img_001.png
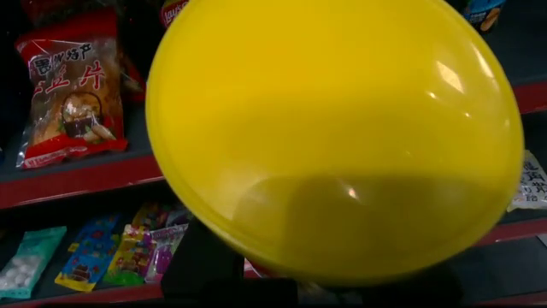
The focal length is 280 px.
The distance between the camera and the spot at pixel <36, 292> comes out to 0.77m.
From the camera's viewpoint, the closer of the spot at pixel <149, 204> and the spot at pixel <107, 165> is the spot at pixel <107, 165>.
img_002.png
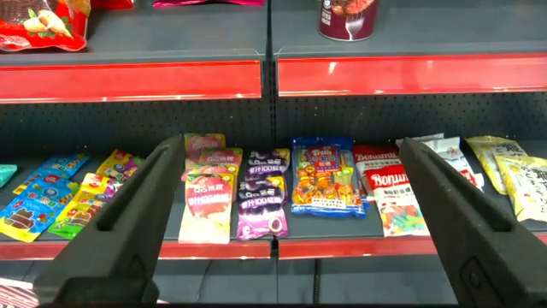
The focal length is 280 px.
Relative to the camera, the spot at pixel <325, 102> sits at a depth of 0.70m.
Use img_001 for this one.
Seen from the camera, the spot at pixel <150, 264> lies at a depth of 0.73m.
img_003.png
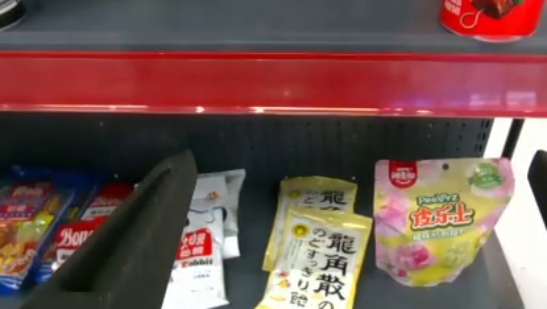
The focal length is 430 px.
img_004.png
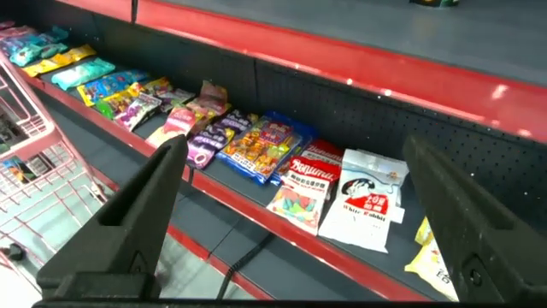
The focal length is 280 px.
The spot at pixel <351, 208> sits 0.61m from the camera.
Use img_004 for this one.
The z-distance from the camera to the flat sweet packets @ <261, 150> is 0.74m.
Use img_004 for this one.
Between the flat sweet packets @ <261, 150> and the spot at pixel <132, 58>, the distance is 0.80m.
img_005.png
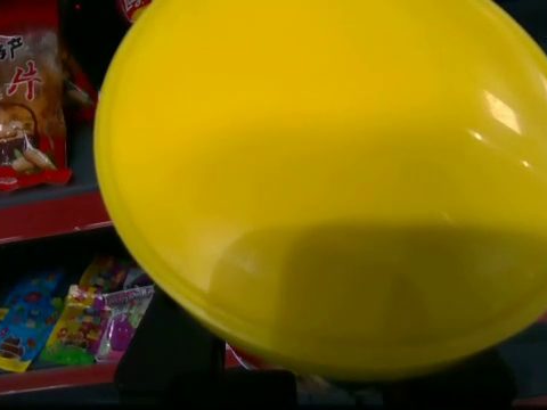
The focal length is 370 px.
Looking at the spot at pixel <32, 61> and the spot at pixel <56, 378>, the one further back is the spot at pixel <56, 378>.
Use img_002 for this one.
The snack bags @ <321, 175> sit 0.67m from the camera.
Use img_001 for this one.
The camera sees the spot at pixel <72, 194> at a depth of 0.44m.
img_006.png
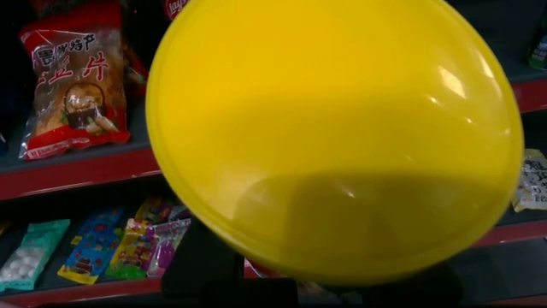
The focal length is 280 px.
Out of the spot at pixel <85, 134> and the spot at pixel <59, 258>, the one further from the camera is the spot at pixel <59, 258>.
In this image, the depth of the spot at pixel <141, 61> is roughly 0.56m.
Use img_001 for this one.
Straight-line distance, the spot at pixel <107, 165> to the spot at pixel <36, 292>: 0.64m.
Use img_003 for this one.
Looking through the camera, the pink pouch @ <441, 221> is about 0.53m away.
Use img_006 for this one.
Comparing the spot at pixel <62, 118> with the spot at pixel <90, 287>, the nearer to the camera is the spot at pixel <62, 118>.
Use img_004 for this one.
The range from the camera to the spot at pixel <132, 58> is 1.16m.
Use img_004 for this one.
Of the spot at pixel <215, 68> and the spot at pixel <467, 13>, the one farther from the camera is the spot at pixel <215, 68>.
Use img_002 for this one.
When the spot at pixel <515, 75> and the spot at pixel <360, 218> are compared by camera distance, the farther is the spot at pixel <360, 218>.
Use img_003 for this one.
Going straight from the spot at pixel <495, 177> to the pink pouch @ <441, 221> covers 0.09m.
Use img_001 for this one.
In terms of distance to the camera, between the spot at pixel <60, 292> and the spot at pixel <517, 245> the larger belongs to the spot at pixel <517, 245>.
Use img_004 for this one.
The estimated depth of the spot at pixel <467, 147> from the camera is 0.61m.
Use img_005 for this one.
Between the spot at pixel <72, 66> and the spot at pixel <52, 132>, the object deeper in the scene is the spot at pixel <72, 66>.
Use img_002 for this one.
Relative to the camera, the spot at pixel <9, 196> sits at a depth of 0.69m.
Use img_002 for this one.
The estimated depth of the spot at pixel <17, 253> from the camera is 0.62m.
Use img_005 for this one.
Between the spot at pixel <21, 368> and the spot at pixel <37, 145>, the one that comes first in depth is the spot at pixel <37, 145>.
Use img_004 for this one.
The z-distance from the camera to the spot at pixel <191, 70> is 1.00m.
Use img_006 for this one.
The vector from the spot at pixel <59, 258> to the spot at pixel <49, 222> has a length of 0.16m.
